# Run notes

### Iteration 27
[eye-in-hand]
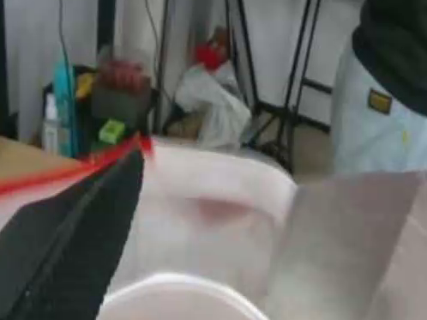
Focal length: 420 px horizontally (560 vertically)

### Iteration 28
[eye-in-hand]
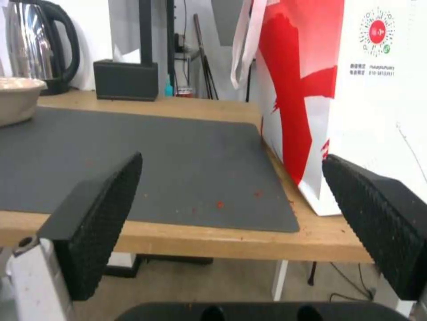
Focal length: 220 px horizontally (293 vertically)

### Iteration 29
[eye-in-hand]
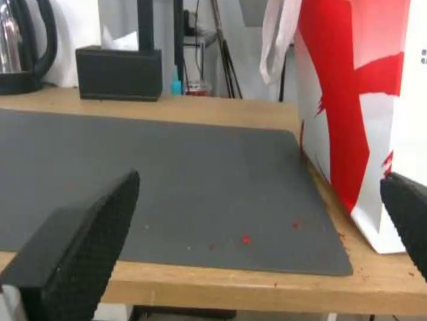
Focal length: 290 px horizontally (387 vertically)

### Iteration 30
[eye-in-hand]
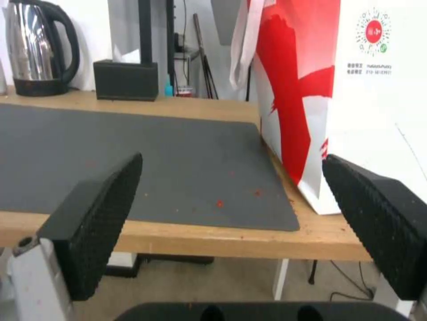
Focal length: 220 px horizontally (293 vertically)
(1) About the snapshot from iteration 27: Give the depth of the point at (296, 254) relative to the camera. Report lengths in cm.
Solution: 33.3 cm
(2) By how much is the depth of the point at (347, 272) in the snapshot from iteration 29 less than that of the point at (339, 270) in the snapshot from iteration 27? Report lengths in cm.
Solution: 6.4 cm
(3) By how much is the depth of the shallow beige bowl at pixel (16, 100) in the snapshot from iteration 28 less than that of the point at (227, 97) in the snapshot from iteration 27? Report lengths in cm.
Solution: 167.7 cm
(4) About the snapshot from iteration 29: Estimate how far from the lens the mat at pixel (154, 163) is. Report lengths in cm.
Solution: 48.1 cm
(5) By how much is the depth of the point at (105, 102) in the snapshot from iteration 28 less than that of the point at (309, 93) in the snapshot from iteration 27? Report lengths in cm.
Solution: 210.5 cm
